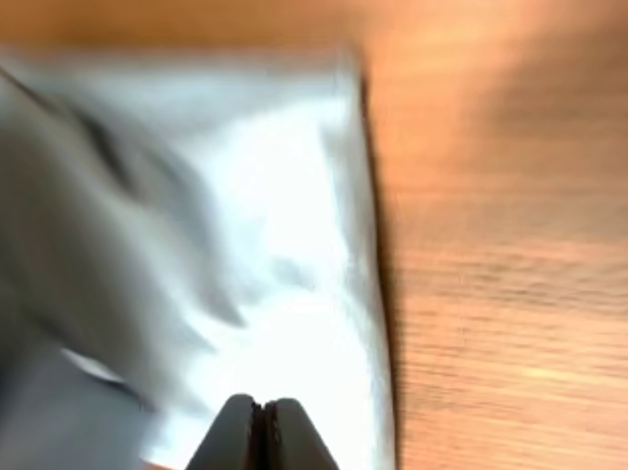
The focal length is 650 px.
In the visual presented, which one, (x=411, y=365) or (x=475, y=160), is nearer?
(x=475, y=160)

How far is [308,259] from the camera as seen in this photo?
0.749 ft

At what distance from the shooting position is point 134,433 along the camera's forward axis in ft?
0.954

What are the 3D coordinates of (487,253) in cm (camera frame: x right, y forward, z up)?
(5.4, 20.9, -0.6)

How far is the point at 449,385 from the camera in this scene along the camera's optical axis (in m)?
0.236

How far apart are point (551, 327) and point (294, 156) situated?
0.322 ft

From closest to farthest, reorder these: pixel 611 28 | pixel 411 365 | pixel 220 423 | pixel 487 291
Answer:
1. pixel 220 423
2. pixel 611 28
3. pixel 487 291
4. pixel 411 365

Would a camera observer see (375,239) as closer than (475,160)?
No

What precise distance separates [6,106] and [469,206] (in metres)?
0.187

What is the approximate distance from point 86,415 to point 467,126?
201 millimetres

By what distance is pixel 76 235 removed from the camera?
0.264 metres

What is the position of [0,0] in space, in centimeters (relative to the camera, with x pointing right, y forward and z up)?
(-12.4, 24.0, 9.2)

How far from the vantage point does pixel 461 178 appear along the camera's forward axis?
0.662ft

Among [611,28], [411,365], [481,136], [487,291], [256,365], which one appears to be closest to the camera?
[611,28]

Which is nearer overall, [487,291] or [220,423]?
[220,423]

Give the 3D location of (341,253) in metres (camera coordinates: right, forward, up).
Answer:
(0.009, 0.222, -0.006)

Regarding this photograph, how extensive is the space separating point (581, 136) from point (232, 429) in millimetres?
143

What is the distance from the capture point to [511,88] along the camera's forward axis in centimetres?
18.5

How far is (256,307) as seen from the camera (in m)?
0.248

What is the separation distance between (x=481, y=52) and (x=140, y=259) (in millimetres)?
153

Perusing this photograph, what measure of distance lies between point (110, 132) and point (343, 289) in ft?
0.346

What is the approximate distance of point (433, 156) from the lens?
20.2 cm

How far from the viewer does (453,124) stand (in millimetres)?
195
